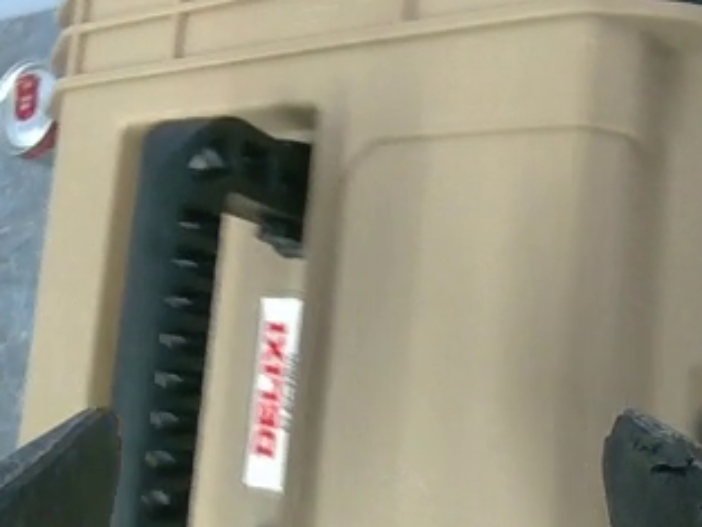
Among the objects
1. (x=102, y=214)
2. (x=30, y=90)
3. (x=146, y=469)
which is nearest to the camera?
(x=146, y=469)

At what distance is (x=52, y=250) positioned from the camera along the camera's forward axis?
1.007 ft

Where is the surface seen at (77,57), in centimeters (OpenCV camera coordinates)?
(-9.6, -7.2, 31.6)

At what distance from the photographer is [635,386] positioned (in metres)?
0.22

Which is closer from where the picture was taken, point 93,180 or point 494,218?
point 494,218

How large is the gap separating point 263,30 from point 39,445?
0.589 ft

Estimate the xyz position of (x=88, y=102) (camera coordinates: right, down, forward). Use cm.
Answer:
(-9.1, -5.5, 31.0)

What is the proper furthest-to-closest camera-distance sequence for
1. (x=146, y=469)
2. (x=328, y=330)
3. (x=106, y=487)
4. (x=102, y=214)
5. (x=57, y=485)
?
(x=102, y=214) > (x=328, y=330) > (x=146, y=469) > (x=106, y=487) > (x=57, y=485)

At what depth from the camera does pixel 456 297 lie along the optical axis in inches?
8.83

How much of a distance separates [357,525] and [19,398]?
464 millimetres

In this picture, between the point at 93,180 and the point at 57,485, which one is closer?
the point at 57,485

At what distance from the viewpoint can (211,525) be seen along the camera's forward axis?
0.27 meters

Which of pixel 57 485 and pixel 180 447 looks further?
pixel 180 447

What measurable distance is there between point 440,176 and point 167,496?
0.11 m

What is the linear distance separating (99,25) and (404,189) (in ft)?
0.46

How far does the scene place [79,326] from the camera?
29.3 centimetres

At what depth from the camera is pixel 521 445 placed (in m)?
0.21

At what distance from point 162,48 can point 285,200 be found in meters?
0.08

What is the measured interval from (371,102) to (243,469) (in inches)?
4.58

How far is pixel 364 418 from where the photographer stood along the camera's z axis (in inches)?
9.12

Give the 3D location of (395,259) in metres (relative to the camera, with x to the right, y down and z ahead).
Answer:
(0.012, -0.001, 0.236)

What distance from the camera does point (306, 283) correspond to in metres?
0.25

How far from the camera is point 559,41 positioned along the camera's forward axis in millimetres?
223
